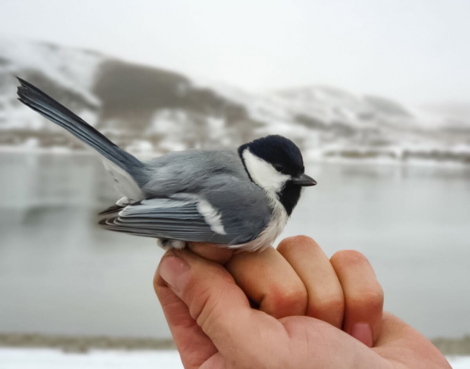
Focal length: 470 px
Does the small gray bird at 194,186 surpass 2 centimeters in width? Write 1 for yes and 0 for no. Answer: 1
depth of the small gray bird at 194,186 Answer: 18.8 centimeters
